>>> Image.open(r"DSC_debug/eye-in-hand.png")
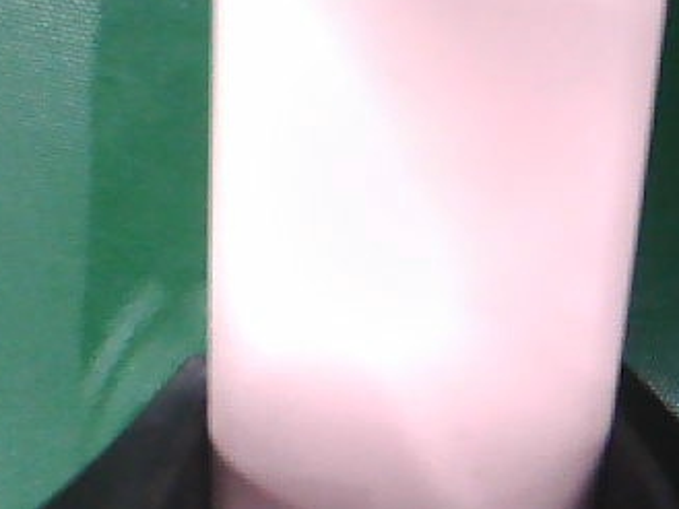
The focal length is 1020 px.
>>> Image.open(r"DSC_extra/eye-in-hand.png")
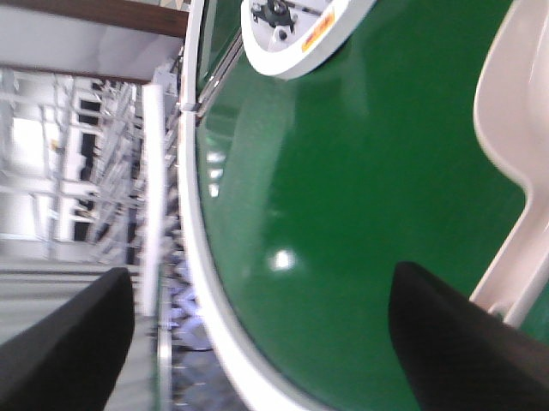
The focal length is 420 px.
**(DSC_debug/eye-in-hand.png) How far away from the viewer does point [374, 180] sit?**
9.8 cm

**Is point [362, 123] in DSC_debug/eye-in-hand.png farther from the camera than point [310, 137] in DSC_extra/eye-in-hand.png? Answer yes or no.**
no

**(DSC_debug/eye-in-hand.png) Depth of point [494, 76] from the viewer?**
9.4 cm

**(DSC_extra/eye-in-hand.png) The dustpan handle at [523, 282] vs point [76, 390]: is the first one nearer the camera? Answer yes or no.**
no

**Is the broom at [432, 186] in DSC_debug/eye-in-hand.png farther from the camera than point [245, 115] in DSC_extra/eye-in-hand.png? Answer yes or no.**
no

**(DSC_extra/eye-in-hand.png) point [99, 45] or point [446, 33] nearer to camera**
point [446, 33]

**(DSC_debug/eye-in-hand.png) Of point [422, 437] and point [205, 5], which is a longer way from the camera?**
point [205, 5]

